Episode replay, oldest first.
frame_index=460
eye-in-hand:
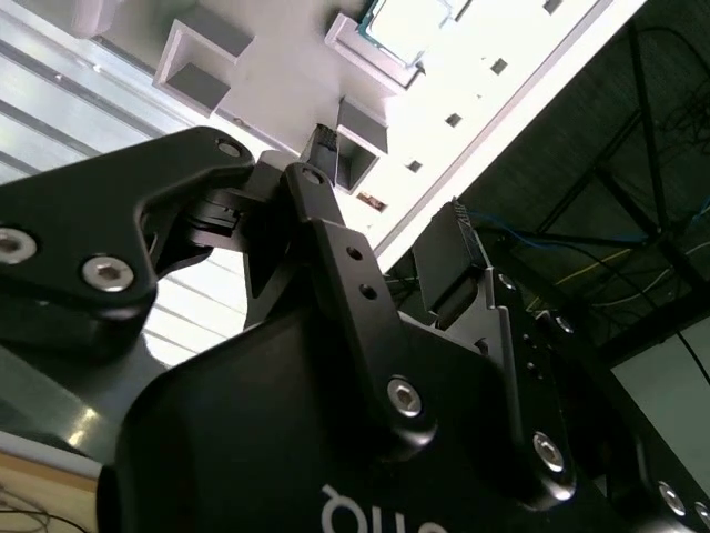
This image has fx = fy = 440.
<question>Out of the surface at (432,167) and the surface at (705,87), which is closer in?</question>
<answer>the surface at (432,167)</answer>
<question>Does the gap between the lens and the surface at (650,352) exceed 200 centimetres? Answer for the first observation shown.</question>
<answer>nope</answer>
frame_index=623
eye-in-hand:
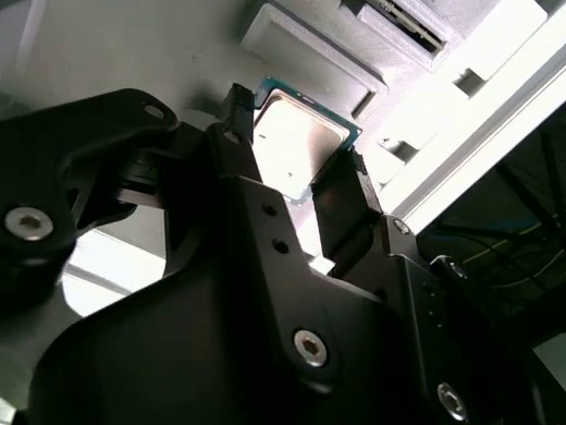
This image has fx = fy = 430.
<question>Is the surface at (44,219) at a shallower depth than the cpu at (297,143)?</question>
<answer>yep</answer>
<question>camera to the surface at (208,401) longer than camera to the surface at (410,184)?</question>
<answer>nope</answer>
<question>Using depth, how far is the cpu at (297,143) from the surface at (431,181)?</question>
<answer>9.6 centimetres</answer>
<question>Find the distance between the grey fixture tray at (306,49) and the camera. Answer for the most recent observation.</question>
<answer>16.0 centimetres</answer>
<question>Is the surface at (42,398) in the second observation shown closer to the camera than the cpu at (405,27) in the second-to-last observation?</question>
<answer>yep</answer>
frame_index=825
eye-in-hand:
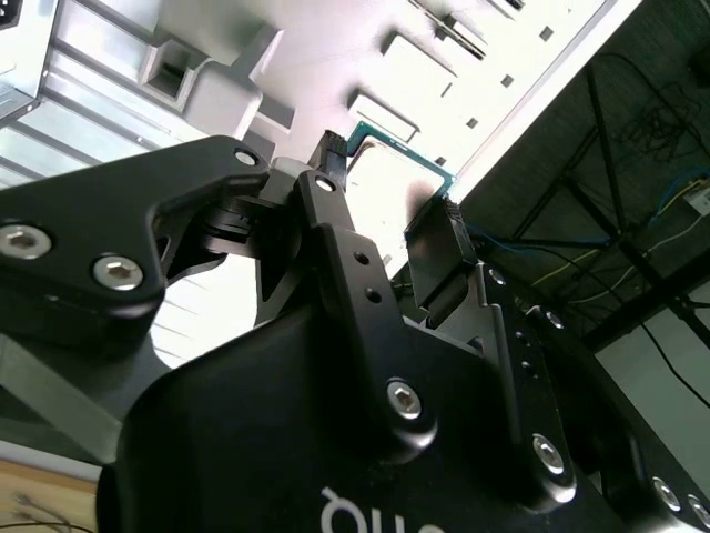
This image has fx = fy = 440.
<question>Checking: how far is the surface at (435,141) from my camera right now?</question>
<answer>36.5 centimetres</answer>
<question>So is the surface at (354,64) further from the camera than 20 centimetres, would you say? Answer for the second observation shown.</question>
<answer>nope</answer>
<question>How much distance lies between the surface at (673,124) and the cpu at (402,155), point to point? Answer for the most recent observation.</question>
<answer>143.0 centimetres</answer>
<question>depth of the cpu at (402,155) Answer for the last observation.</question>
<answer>14.4 centimetres</answer>
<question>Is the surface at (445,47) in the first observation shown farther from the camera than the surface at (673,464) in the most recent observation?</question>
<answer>yep</answer>
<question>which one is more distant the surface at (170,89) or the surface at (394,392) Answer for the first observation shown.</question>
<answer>the surface at (170,89)</answer>
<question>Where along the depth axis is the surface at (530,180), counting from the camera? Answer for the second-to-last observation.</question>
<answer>121.7 centimetres</answer>
